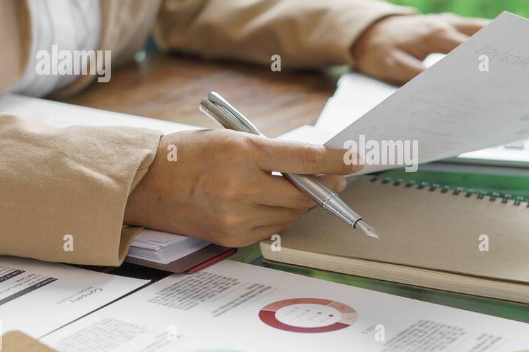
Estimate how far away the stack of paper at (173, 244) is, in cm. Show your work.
Endpoints: (134, 237), (201, 249)
True size ≈ 5.4 cm
Size in the image = √((201 − 134)² + (249 − 237)²) = 68 px
Focal length ≈ 950 px
Depth = focal length × true size ÷ size in the image = 950 × 5.4 ÷ 68 = 75.4 cm
